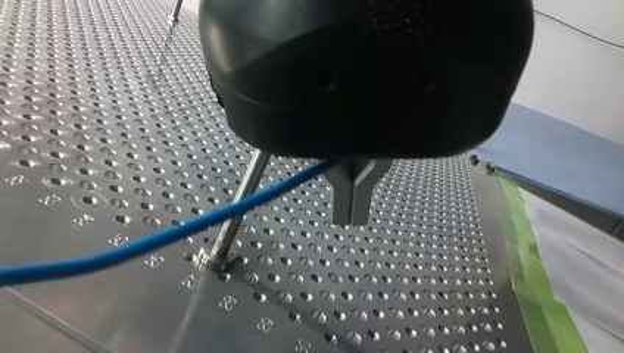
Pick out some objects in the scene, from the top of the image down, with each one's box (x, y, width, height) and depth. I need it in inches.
1. blue panel: [477, 104, 147, 112], 38.0 in
2. metal rod: [206, 150, 65, 115], 8.2 in
3. green tape: [497, 174, 90, 179], 12.9 in

